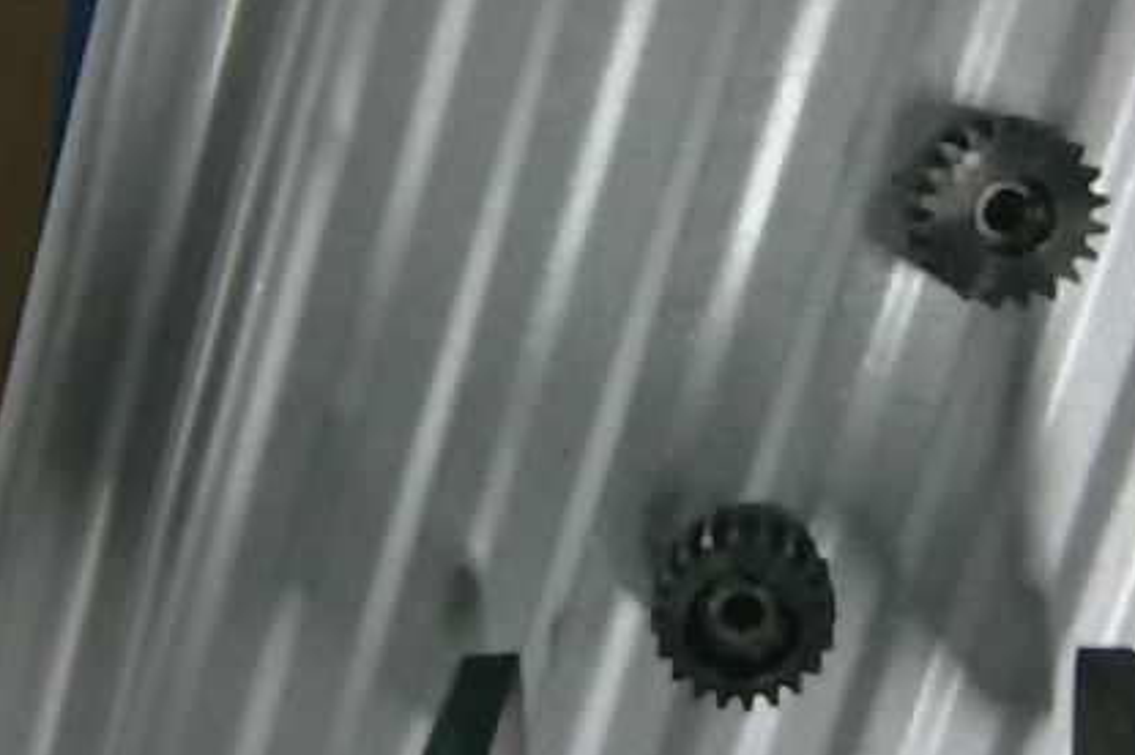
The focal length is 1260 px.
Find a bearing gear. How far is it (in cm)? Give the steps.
Position in the image: (739, 594)
Endpoints: (742, 504), (742, 701)
Span in the image = 701 - 504 = 197 px
Real span ≈ 2.2 cm
Distance = focal length * real span / span in the image = 1260 * 2.2 / 197 = 14.1 cm
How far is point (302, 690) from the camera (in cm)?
15.7
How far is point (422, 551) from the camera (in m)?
0.15
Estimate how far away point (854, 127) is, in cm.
14.8
